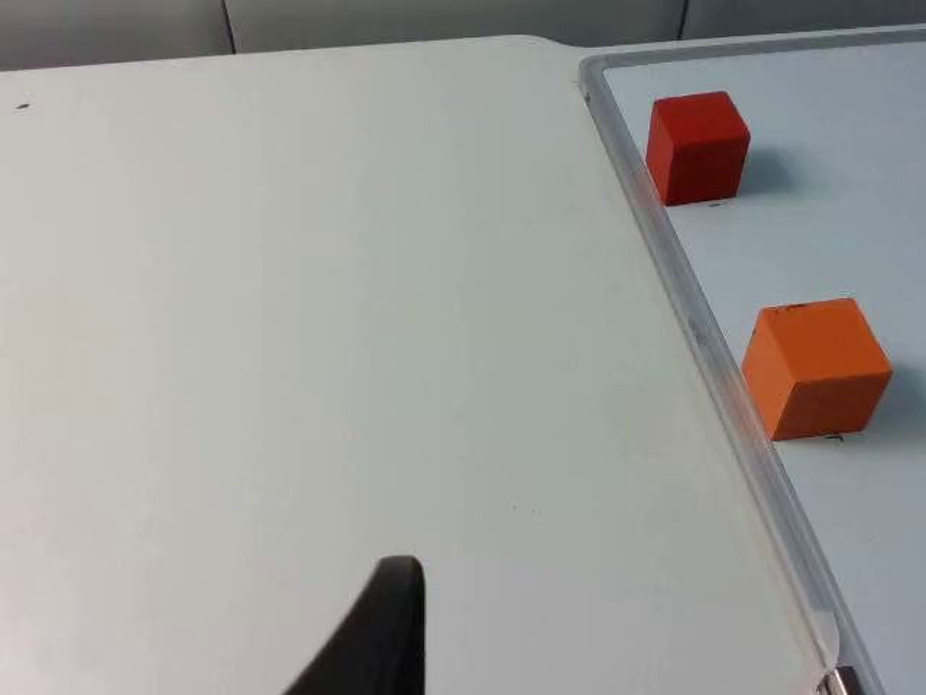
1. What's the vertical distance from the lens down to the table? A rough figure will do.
0.38m
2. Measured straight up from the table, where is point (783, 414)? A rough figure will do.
0.03m
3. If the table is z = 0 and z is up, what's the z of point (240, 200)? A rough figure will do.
0.00m
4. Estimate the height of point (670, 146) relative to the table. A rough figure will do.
0.05m
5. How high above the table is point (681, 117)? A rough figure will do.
0.05m
